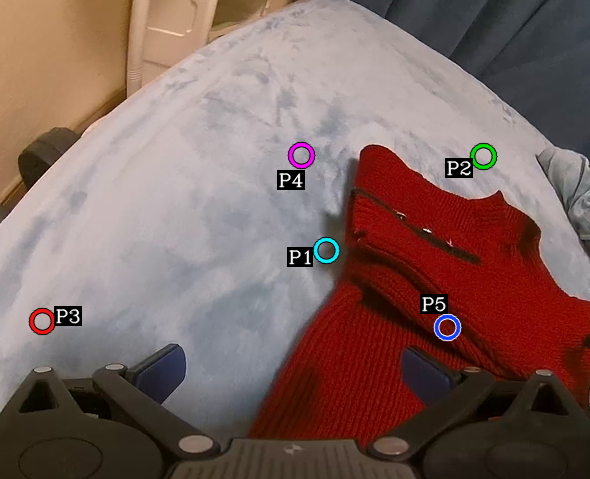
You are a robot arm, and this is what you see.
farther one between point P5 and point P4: point P4
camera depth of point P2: 57.7 centimeters
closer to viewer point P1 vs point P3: point P3
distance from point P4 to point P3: 28.9 centimeters
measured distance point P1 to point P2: 48.8 centimeters
